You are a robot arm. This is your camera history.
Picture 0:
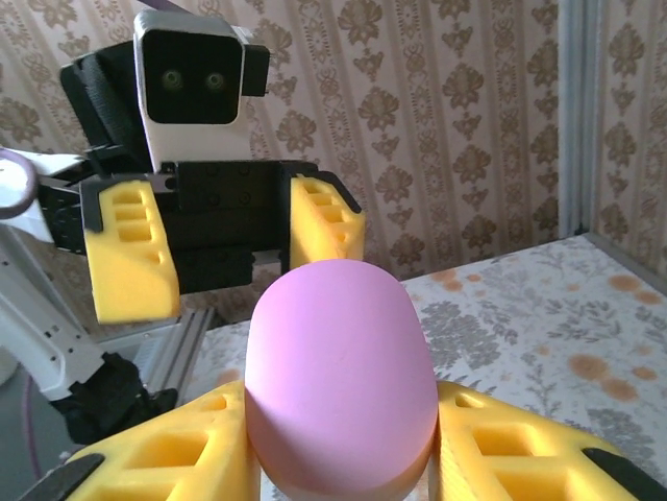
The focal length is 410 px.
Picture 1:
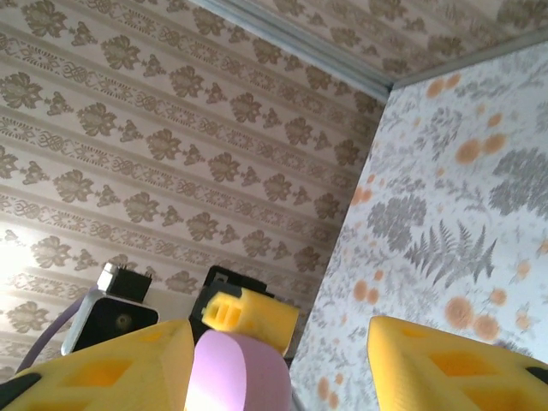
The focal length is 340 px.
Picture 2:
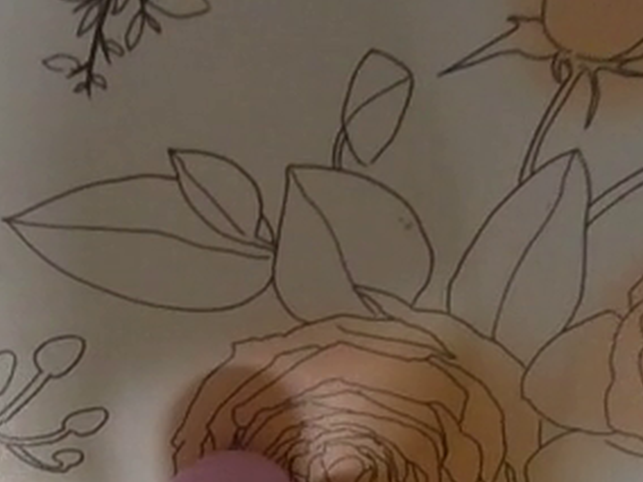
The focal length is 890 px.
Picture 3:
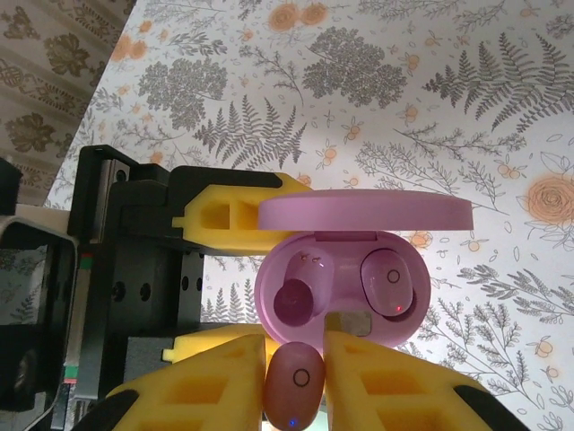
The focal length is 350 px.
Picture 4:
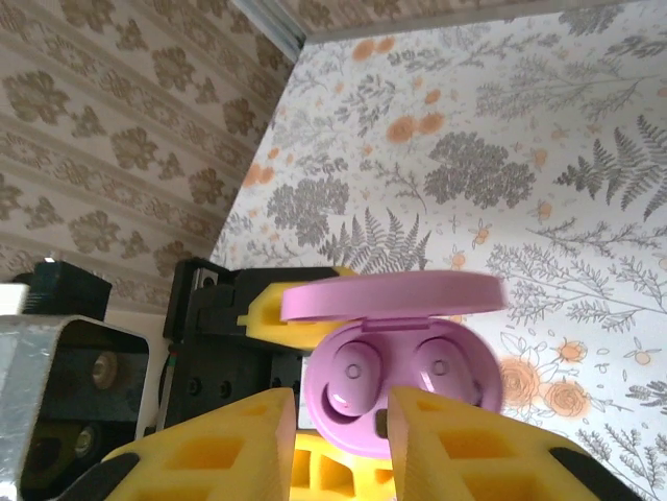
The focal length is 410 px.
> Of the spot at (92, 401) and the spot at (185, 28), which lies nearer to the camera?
spot at (92, 401)
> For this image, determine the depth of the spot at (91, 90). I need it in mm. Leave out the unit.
568
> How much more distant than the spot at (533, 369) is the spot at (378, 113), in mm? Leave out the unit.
208
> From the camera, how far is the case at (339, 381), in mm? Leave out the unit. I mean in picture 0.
80
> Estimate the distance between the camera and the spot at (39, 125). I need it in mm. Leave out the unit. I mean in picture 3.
576
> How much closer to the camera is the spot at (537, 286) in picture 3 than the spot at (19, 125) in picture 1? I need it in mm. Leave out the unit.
324
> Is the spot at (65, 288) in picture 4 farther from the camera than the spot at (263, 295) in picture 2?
yes
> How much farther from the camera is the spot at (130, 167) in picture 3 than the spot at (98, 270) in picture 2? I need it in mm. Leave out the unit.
52
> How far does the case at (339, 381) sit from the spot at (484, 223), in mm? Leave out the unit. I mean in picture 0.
761
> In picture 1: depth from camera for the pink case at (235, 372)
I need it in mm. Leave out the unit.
131
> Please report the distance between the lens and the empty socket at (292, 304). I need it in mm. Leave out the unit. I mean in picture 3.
112
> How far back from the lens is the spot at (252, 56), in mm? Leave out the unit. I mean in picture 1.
738
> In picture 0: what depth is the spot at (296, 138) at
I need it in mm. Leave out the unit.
689
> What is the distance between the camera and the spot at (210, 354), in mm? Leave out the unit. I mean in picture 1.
147
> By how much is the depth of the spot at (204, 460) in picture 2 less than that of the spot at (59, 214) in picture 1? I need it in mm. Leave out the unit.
575
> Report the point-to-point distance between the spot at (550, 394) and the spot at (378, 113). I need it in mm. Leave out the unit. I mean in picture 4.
400
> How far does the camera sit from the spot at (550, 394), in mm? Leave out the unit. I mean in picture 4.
339
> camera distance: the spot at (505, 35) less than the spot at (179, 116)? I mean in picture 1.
yes
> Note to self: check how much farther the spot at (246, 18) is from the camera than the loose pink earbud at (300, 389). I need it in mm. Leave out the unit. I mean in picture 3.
386
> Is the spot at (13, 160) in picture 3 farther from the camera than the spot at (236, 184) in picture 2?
yes
